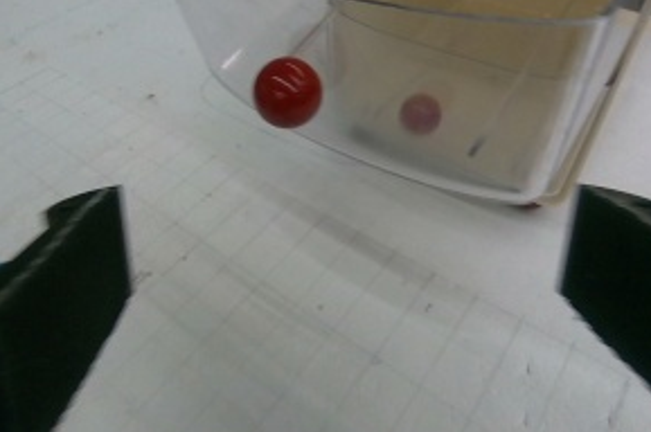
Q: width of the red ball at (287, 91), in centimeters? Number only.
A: 1.6
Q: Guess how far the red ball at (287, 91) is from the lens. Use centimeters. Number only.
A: 11.7
